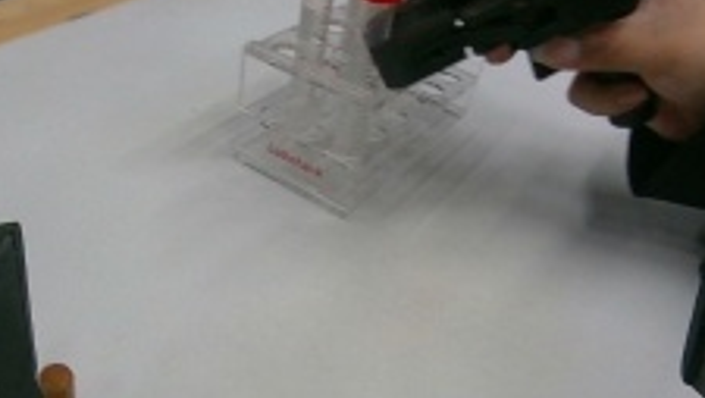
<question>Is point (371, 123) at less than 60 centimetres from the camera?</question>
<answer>yes</answer>
